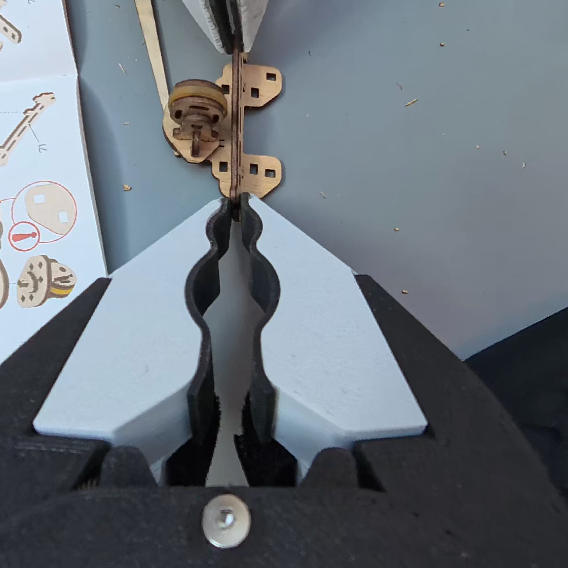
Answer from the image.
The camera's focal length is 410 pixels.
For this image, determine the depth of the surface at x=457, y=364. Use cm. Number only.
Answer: 8.1
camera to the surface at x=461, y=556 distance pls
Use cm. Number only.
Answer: 5.4
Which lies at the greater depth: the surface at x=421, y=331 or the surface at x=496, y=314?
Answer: surface at x=496, y=314
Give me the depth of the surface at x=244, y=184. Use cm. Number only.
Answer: 15.9
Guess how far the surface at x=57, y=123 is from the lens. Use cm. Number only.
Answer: 13.6
